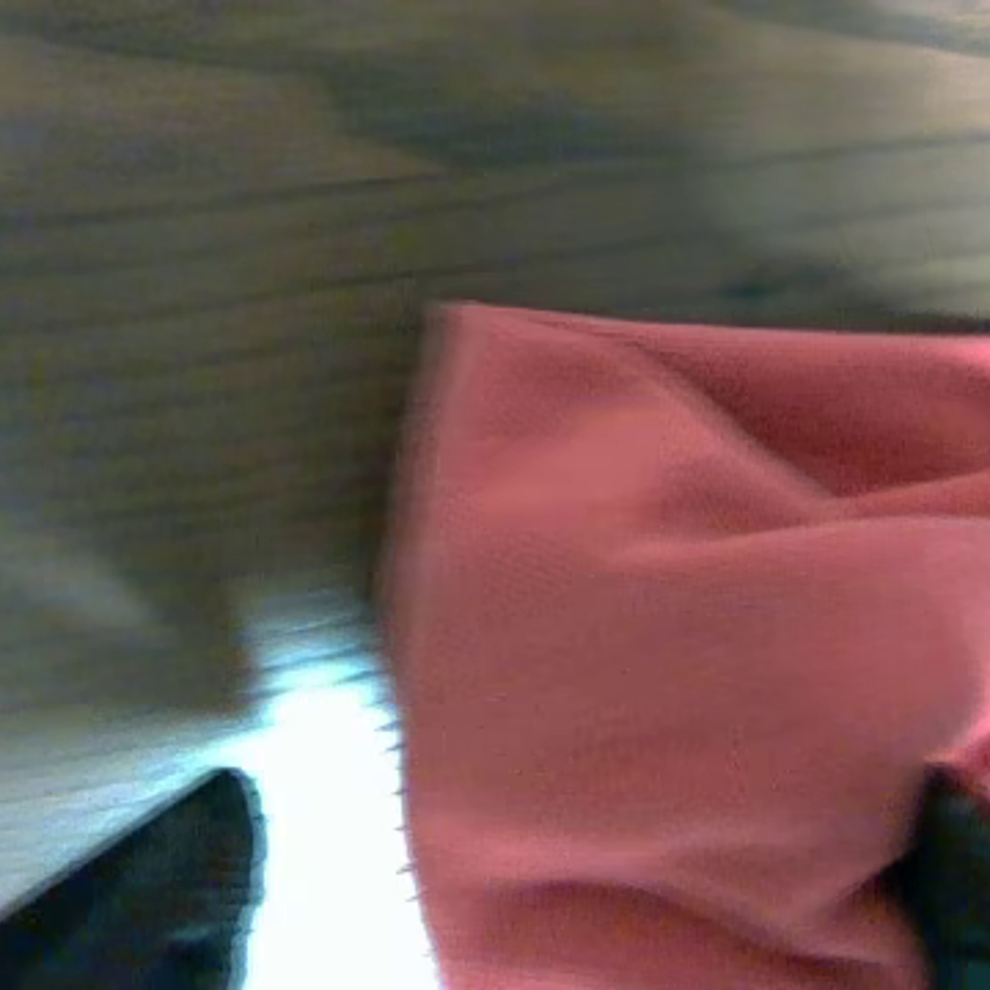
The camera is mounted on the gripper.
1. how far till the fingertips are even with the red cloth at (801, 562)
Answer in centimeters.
0.9 centimeters
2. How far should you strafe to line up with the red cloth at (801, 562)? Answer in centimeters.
2.4 centimeters right
